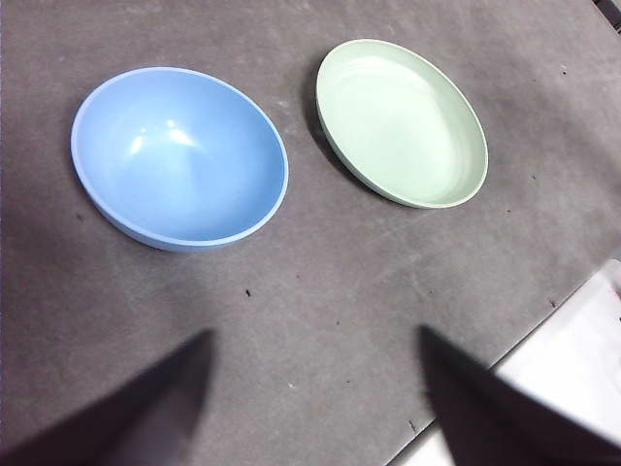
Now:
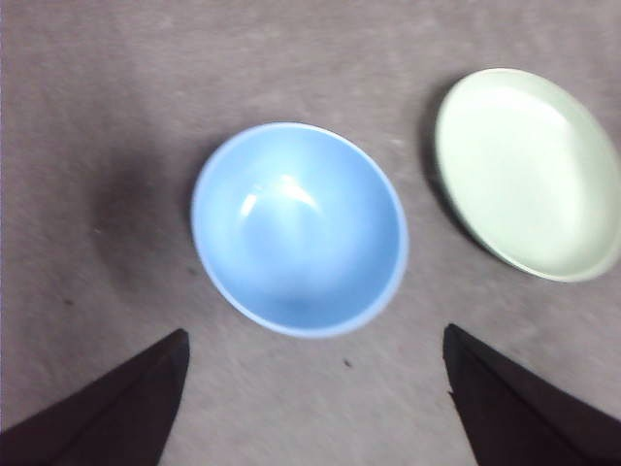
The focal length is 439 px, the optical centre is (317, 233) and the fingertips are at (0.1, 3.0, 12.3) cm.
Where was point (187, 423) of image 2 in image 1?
[81, 355]
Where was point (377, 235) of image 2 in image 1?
[263, 169]
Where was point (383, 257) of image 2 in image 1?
[269, 185]
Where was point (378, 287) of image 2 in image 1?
[267, 210]
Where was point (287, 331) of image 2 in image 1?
[176, 243]
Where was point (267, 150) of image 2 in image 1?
[148, 93]
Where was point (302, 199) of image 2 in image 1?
[188, 143]
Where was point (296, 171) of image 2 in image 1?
[181, 116]
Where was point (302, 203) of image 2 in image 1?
[188, 146]
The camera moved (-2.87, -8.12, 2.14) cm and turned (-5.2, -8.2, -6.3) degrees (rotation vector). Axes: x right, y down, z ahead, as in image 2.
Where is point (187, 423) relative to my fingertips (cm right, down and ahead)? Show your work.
Match in image 1: (81, 355)
Lens distortion: small
Corrected for the turn = (81, 355) rotated by (5.2, 8.2, 6.3) degrees = (151, 286)
Disparity in y = 286 - 423 = -137 px
Pixels from centre = 286 - 233 = 53 px
Depth = (focal length × move down - pixels from centre × move ahead) / disparity = (439 × (-8.12) - 53 × 2.14) / (-137) = (-3564.68 - 113.42) / (-137) = -3678.1 / (-137) = 26.8 cm
Right of the camera = (x - centre x) × depth / focal length = (187 - 317) × 26.8 / 439 = -7.9 cm
Down from the camera = (y - centre y) × depth / focal length = (423 - 233) × 26.8 / 439 = 11.6 cm
From the fingertips = (right, down, depth) - fingertips = (-7.9, 11.6, 26.8) - (0.1, 3.0, 12.3) = (-8.0, 8.6, 14.5) cm
Between the fingers? no
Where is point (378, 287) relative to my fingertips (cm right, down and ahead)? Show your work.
Match in image 1: (267, 210)
Lens distortion: small
Corrected for the turn = (267, 210) rotated by (5.2, 8.2, 6.3) degrees = (335, 168)
Disparity in y = 168 - 287 = -119 px
Pixels from centre = 168 - 233 = -65 px
Depth = (focal length × move down - pixels from centre × move ahead) / disparity = (439 × (-8.12) - (-65) × 2.14) / (-119) = (-3564.68 - (-139.1)) / (-119) = -3425.58 / (-119) = 28.8 cm
Right of the camera = (x - centre x) × depth / focal length = (378 - 317) × 28.8 / 439 = 4.0 cm
Down from the camera = (y - centre y) × depth / focal length = (287 - 233) × 28.8 / 439 = 3.5 cm
From the fingertips = (right, down, depth) - fingertips = (4.0, 3.5, 28.8) - (0.1, 3.0, 12.3) = (3.9, 0.5, 16.5) cm
Between the fingers? no
